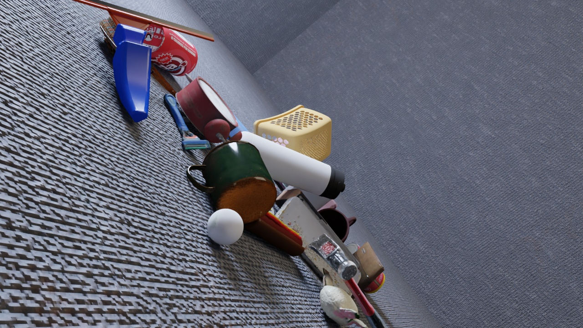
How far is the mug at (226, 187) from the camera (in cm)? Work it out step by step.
Edge pixels: (212, 148), (264, 215)
True size across the view ≈ 11.1 cm
Apparent size = √((264 − 212)² + (215 − 148)²) = 85 px
Focal length ≈ 420 px
Depth = focal length × true size / apparent size = 420 × 11.1 / 85 = 54.8 cm
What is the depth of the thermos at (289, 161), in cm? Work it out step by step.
Edge pixels: (234, 138), (345, 185)
True size across the view ≈ 23.7 cm
Apparent size = √((345 − 234)² + (185 − 138)²) = 121 px
Depth = focal length × true size / apparent size = 420 × 23.7 / 121 = 82.3 cm
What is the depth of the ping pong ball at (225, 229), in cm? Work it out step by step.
Edge pixels: (206, 226), (243, 226)
True size across the view ≈ 4.2 cm
Apparent size = 243 − 206 = 37 px
Depth = focal length × true size / apparent size = 420 × 4.2 / 37 = 47.7 cm
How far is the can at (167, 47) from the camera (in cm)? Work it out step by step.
Edge pixels: (145, 29), (196, 63)
True size across the view ≈ 11.8 cm
Apparent size = √((196 − 145)² + (63 − 29)²) = 61 px
Depth = focal length × true size / apparent size = 420 × 11.8 / 61 = 81.2 cm
